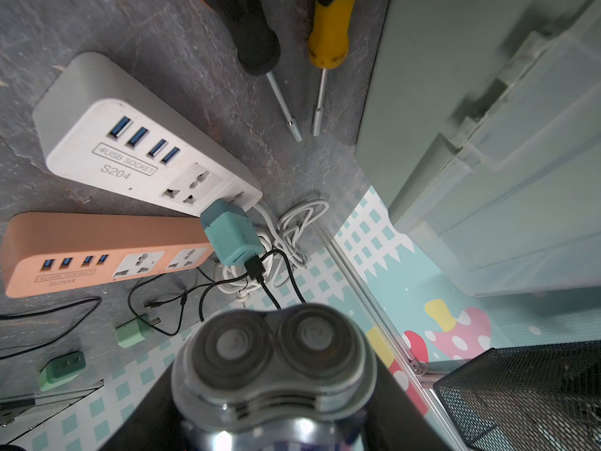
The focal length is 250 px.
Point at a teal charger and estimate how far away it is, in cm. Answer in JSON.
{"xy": [231, 233], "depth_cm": 19.4}
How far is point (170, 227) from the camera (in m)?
0.234
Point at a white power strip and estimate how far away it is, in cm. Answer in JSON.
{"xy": [118, 143], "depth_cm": 12.2}
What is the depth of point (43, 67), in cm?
11.0
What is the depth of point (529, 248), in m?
0.176
